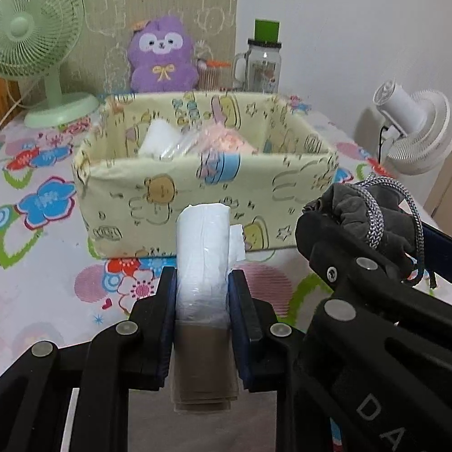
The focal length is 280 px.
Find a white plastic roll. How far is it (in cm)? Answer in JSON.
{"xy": [201, 245], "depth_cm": 12.1}
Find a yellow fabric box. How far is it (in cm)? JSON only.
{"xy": [152, 195], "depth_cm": 18.4}
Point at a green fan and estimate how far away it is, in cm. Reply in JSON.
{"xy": [30, 32], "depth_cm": 32.4}
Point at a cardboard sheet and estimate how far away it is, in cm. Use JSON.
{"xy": [160, 0], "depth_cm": 51.0}
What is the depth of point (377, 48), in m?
0.63
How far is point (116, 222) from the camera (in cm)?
19.6
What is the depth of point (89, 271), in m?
0.22
